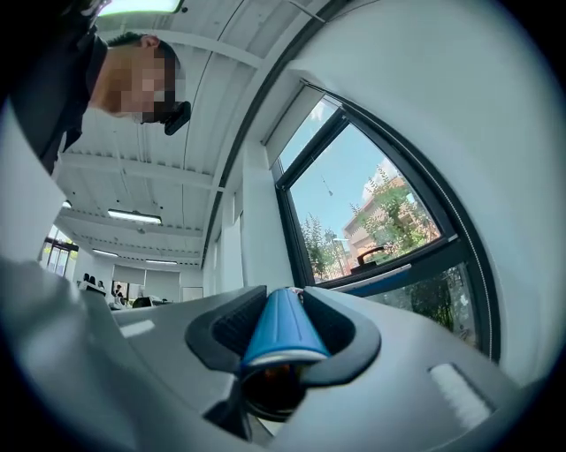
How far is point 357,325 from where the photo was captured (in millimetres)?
43

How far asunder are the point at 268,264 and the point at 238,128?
144.1 cm

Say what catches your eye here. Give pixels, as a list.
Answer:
- blue grip (283, 328)

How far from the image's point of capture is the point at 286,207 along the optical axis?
945 mm

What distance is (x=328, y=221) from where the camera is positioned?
783mm

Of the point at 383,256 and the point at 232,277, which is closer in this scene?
the point at 383,256

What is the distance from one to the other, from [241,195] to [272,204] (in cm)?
81.2

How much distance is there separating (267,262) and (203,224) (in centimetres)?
296.9

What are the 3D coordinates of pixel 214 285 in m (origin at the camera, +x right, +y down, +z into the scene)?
(-1.521, 1.362, 2.447)

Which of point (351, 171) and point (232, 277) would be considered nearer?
point (351, 171)

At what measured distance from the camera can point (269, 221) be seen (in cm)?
84.8

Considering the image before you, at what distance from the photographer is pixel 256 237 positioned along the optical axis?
28.99 inches

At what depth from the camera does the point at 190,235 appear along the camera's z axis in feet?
9.743

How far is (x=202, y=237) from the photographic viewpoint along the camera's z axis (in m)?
3.134

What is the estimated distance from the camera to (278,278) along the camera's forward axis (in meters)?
0.674

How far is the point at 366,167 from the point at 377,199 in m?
0.188

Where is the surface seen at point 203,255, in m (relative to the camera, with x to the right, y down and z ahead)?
(-2.383, 1.000, 3.416)

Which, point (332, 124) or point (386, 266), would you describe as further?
point (332, 124)
